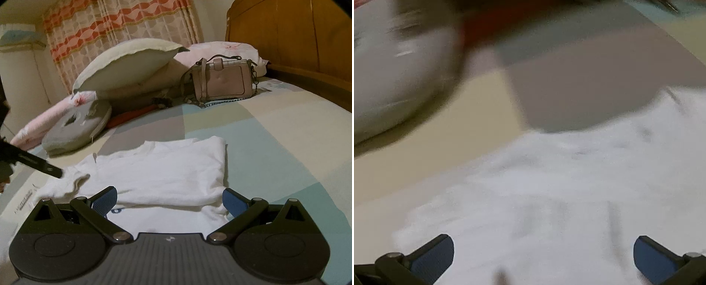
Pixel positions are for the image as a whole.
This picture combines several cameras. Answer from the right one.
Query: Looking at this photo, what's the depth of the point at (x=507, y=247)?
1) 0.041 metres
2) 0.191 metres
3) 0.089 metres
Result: 2) 0.191 metres
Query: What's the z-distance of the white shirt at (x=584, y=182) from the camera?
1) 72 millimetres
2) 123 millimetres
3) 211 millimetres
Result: 3) 211 millimetres
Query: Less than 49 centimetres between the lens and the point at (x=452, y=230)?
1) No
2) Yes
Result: 2) Yes
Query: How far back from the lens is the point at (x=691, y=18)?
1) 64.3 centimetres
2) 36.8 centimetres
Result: 2) 36.8 centimetres
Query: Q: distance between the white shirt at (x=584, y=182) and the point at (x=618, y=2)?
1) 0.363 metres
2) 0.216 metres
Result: 1) 0.363 metres
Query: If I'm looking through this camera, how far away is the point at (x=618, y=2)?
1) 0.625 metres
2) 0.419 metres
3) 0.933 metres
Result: 2) 0.419 metres
